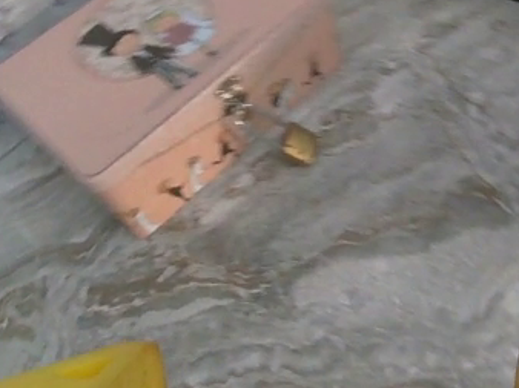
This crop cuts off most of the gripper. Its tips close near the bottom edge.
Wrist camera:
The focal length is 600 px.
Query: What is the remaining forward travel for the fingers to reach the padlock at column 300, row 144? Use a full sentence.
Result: To be level with the padlock at column 300, row 144, the gripper must still advance 36.5 centimetres.
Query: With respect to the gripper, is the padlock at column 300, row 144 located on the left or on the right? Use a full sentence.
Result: Relative to the end effector, the padlock at column 300, row 144 falls on the left.
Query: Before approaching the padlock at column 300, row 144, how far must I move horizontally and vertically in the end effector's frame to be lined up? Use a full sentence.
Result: To line the gripper up with the padlock at column 300, row 144 in its own frame, it should move 2.9 centimetres to the left and 13.4 centimetres down.
